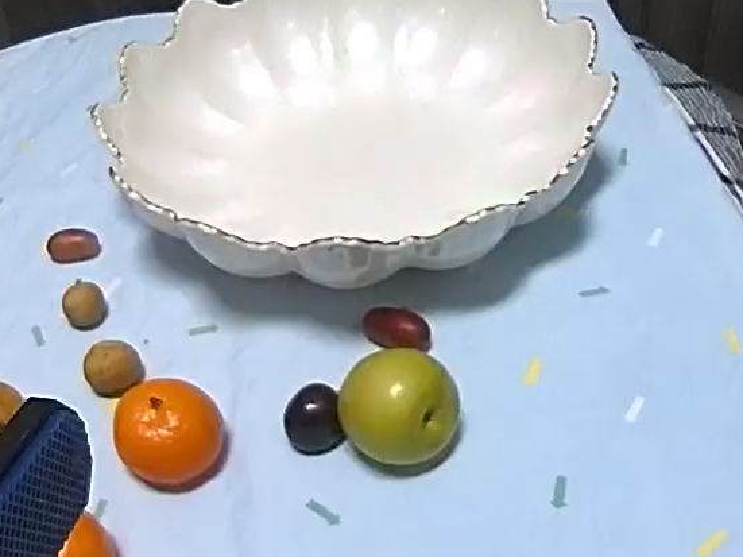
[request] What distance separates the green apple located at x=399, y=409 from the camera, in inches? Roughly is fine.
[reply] 12 in
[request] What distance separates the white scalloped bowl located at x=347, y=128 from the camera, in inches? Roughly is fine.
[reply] 20 in
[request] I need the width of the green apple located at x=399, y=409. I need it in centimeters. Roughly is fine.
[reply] 5 cm
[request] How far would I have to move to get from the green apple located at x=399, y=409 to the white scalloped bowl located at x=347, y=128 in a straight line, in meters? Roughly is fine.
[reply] 0.24 m
